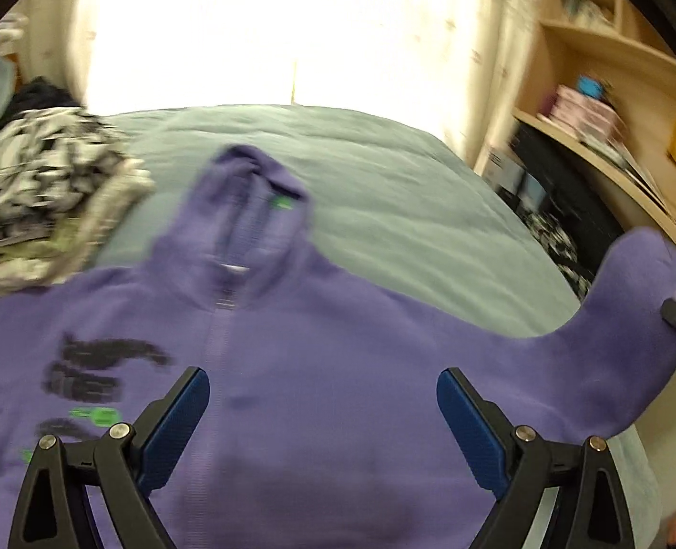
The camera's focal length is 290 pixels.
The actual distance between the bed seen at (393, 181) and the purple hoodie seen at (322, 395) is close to 47.1 centimeters.
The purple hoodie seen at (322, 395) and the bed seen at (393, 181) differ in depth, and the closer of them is the purple hoodie.
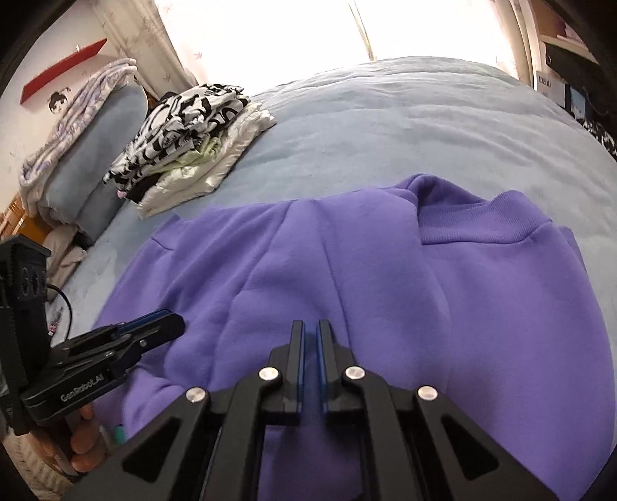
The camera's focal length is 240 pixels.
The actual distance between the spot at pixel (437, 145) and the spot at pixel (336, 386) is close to 30.7 centimeters.
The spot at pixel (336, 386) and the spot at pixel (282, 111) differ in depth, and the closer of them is the spot at pixel (336, 386).
